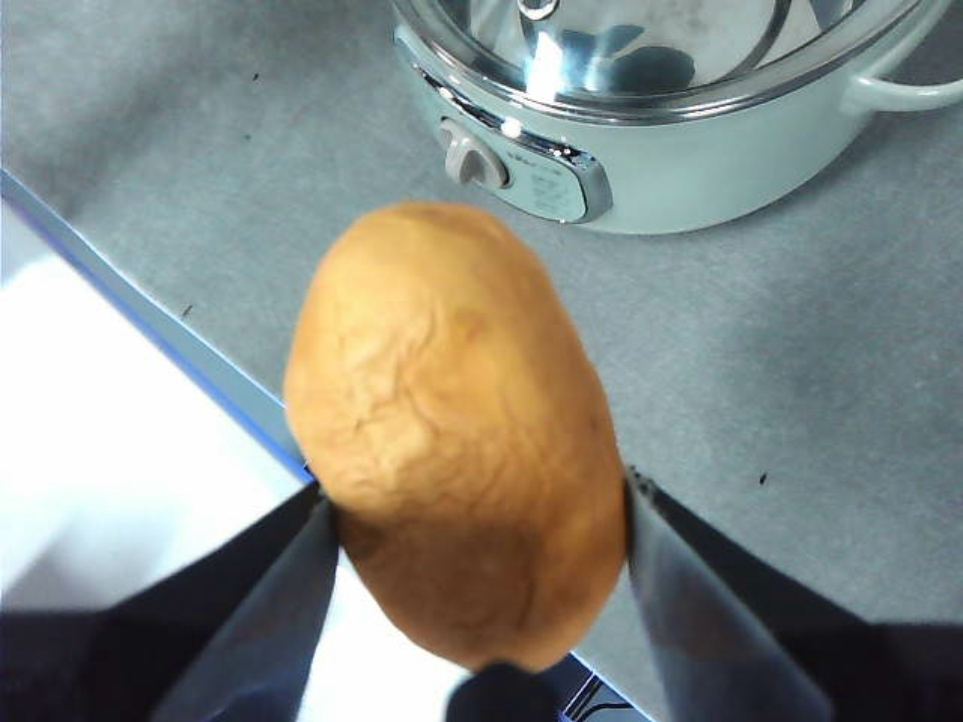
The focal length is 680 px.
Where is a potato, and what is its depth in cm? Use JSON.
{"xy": [449, 420], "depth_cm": 10.3}
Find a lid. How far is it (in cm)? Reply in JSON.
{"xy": [610, 59], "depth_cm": 35.7}
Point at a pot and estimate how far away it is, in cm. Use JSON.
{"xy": [623, 116], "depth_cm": 24.9}
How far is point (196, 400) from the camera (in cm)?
42.3
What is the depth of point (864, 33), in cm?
23.8
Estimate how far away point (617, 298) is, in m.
0.375
